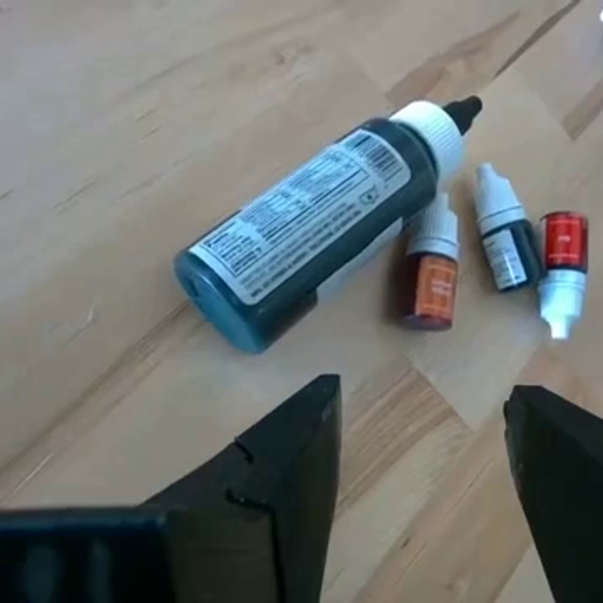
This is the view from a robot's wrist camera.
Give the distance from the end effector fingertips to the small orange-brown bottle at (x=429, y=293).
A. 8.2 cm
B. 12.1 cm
A
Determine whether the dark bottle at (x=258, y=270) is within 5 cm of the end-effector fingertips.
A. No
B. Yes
A
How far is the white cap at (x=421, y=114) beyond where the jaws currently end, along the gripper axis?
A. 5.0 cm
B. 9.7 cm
B
